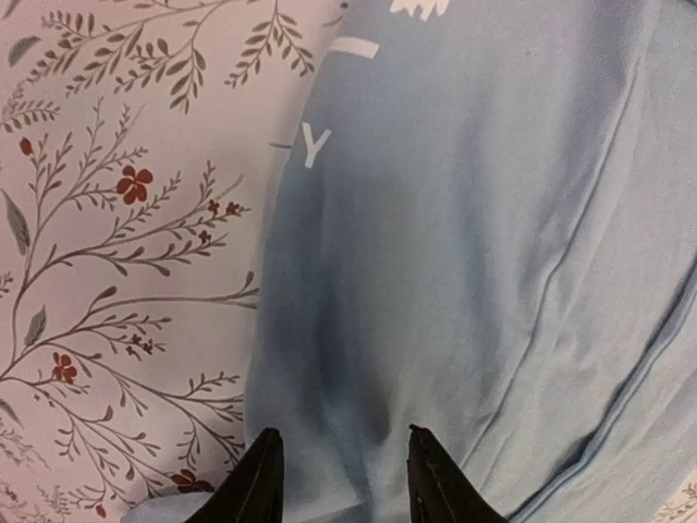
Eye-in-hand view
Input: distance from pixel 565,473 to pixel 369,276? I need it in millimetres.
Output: Straight line: 125 mm.
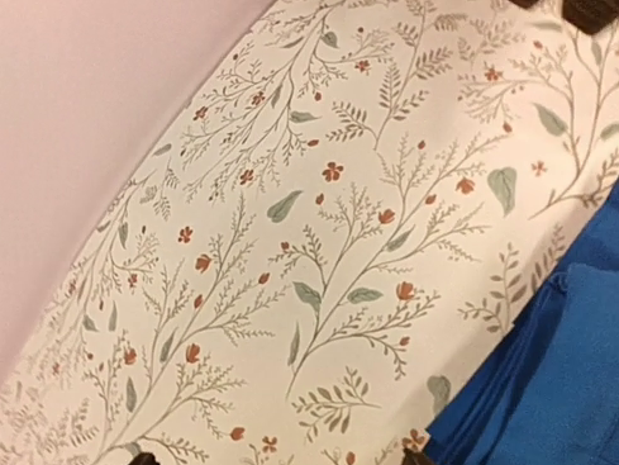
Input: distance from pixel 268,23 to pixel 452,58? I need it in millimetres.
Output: Straight line: 235 mm.
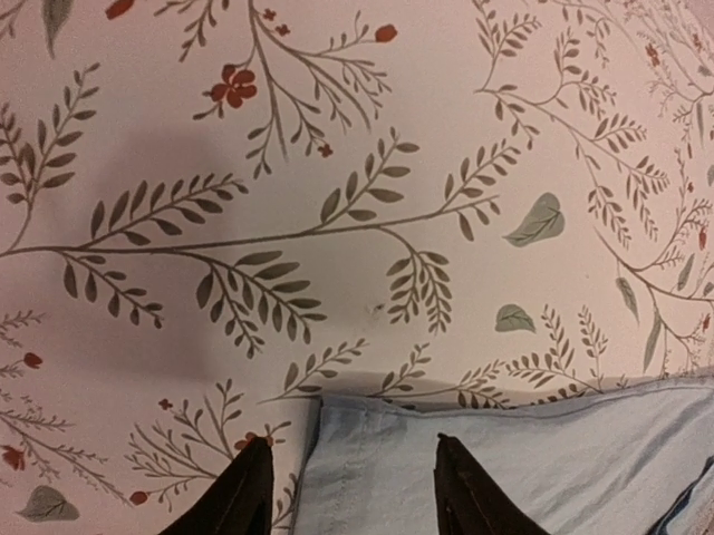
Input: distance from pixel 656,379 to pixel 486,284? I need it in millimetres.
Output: Straight line: 172 mm.
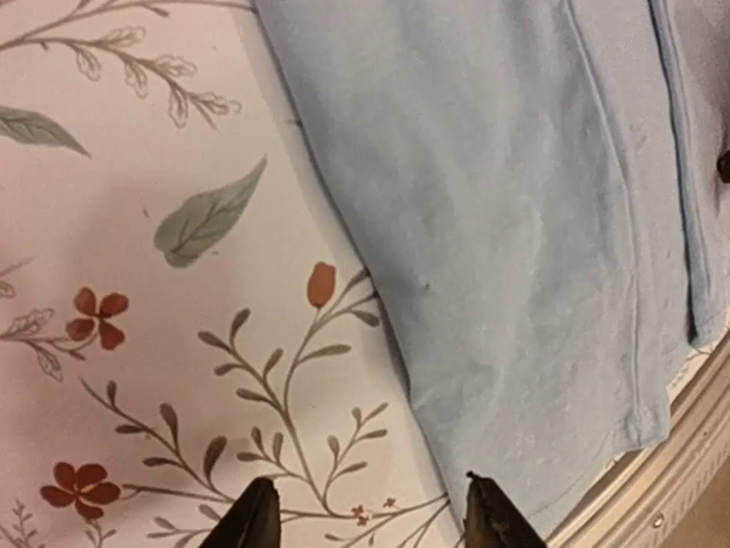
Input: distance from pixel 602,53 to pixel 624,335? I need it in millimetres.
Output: Straight line: 113 mm.
